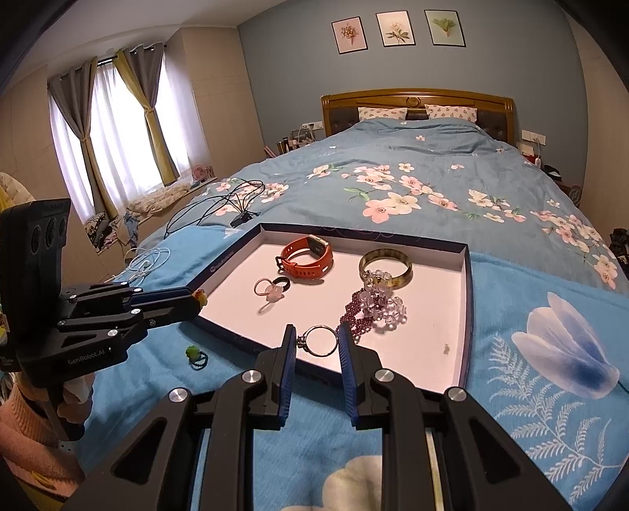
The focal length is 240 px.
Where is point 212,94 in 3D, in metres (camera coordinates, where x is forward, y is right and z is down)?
(1.864, -1.084, -1.870)

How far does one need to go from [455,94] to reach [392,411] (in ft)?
7.373

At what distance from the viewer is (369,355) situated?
93 mm

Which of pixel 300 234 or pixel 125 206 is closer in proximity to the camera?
pixel 300 234

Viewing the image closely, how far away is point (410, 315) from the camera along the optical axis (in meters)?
0.214

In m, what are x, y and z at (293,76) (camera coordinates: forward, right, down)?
(1.930, -0.237, -2.083)

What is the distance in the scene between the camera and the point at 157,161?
1907mm

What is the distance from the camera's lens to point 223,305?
10.76 inches

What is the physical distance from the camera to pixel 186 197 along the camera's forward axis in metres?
2.025

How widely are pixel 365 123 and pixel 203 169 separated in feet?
5.672

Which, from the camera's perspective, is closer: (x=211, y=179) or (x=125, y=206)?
(x=125, y=206)

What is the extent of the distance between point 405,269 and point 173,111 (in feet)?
9.453

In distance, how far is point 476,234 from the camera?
409 millimetres

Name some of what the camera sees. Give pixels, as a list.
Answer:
- silver ring (320,340)
- small green ring (195,356)

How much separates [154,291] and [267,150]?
2978 mm

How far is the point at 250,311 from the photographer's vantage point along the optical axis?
0.258 meters

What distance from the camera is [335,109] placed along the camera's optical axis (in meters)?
1.929

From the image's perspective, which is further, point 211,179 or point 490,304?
point 211,179
